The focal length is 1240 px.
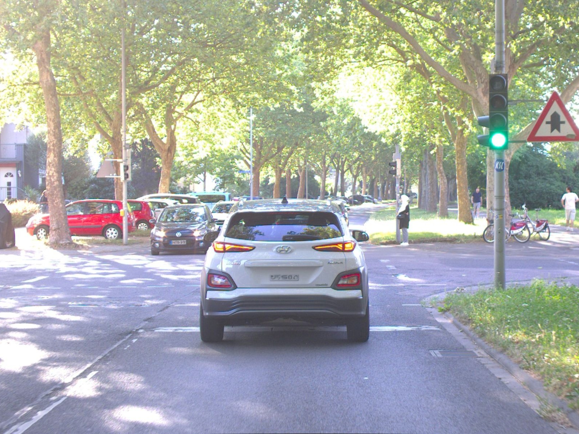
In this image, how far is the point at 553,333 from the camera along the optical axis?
12.8m

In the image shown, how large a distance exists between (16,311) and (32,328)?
7.94 feet

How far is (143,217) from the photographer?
45839mm

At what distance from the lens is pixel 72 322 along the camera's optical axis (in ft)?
52.6

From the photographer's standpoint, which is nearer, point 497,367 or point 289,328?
point 497,367

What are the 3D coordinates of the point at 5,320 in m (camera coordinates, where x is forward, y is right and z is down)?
(16.27, -3.71, 1.35)

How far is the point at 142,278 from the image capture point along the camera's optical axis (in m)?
24.8

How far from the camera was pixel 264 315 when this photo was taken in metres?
12.4

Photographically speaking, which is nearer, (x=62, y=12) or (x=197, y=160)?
(x=62, y=12)

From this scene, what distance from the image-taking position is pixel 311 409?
29.8 feet

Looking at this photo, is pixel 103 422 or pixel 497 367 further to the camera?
pixel 497 367

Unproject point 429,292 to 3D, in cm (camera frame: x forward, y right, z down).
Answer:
(2059, 233, 124)

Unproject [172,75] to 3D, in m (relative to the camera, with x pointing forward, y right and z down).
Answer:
(55.72, -5.28, -6.31)

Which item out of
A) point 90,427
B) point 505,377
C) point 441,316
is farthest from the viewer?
point 441,316

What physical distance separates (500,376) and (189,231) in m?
25.1

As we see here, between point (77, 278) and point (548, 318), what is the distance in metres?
13.4

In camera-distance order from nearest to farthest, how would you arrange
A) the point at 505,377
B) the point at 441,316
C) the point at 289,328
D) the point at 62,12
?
the point at 505,377 < the point at 289,328 < the point at 441,316 < the point at 62,12

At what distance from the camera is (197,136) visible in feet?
225

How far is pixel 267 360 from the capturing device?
39.3ft

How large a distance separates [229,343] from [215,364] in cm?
140

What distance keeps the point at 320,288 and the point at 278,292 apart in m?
0.43

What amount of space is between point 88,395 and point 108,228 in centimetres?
3612

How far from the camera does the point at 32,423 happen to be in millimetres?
8653
